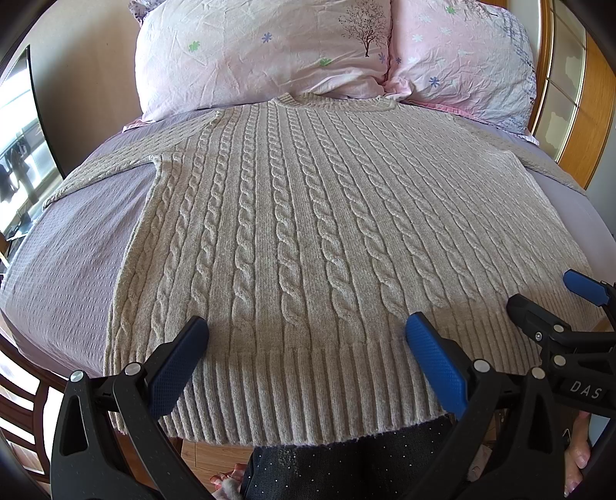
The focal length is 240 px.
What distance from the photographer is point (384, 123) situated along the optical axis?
27.3 cm

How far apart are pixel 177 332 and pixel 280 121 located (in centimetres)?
26.2

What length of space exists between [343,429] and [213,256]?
0.358ft

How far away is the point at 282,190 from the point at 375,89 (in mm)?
363

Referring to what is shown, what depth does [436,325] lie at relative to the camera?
0.329 ft

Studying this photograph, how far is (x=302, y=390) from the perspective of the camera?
85 millimetres

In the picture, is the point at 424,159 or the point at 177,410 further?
the point at 424,159

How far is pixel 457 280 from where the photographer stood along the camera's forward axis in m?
0.117

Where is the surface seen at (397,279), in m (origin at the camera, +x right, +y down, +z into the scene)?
(0.047, 0.014, 0.119)

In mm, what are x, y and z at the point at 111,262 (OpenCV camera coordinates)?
(-150, 8, 137)

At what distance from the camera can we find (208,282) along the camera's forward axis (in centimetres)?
11.6

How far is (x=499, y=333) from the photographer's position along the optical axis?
0.093m

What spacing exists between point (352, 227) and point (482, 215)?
121 mm

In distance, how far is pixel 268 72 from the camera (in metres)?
0.318

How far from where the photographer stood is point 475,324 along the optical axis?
0.098 metres

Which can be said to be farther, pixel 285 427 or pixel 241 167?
pixel 241 167

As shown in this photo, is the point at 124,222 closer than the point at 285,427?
No
